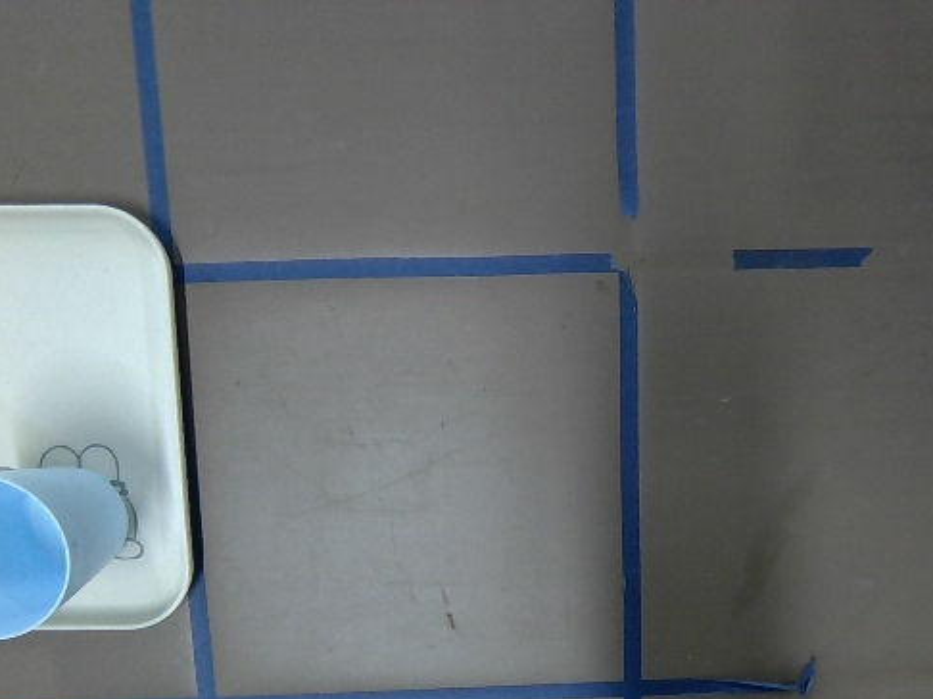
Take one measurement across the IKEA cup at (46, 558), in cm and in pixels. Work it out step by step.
Actual span: about 7.3 cm
Opposite edges: (46, 469), (46, 621)
Span in the image = 621 - 469 = 152 px
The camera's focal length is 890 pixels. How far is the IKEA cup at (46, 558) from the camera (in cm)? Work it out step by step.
Distance = focal length * actual span / span in the image = 890 * 7.3 / 152 = 42.7 cm
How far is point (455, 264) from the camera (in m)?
0.465
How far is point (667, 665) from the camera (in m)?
0.509
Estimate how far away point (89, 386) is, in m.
0.464
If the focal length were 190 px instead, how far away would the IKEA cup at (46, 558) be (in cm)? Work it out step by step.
Distance = focal length * actual span / span in the image = 190 * 7.3 / 152 = 9.1 cm
